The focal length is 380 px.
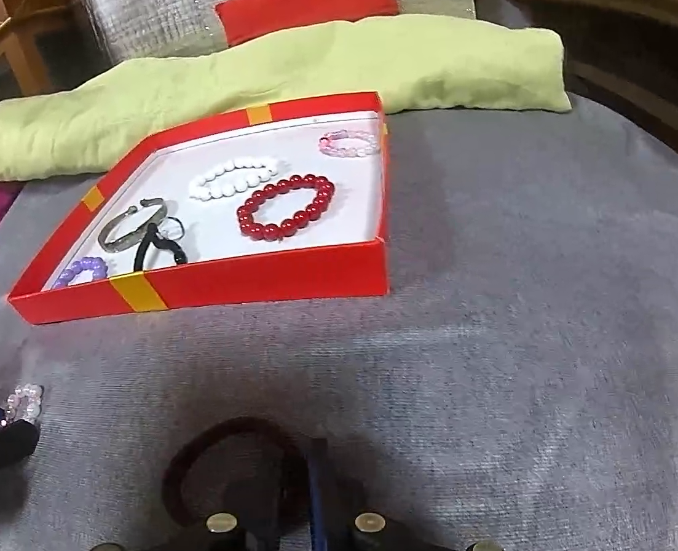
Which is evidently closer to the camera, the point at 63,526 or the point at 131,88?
the point at 63,526

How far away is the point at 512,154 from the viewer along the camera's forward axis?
290mm

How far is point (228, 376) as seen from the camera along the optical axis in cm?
15.0

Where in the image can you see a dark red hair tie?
(220, 459)

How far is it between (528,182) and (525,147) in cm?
7.7

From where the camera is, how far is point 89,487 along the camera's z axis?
0.114 meters

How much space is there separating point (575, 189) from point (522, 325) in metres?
0.163

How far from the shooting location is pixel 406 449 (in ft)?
0.383

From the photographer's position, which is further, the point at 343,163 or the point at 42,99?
the point at 42,99

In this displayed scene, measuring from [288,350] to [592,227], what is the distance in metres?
0.205

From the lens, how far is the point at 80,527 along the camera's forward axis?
100mm

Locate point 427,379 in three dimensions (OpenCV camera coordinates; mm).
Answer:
(34, 38, 137)

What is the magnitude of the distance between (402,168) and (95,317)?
0.236 m

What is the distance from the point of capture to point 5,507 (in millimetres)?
105

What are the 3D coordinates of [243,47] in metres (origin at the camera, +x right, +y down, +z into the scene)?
(-0.109, -0.302, 0.414)

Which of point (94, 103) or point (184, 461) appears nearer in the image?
point (184, 461)

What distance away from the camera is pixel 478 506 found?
9.8 centimetres

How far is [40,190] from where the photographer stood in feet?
1.429
